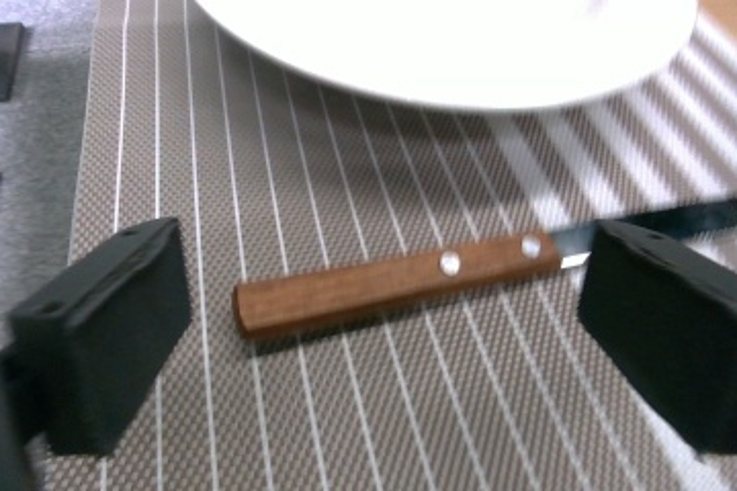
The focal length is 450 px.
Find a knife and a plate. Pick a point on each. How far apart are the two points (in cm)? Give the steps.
Knife: at (287, 305), depth ≈ 11.9 cm
Plate: at (463, 56), depth ≈ 19.2 cm
Gap across the image ≈ 11.8 cm
Depth gap = 19.2 − 11.9 = 7.3 cm
Straight-line distance = √(gap across the image² + depth gap²) = √(11.8² + 7.3²) = 13.9 cm
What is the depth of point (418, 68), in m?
0.183
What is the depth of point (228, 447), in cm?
11.1
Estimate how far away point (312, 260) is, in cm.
14.0
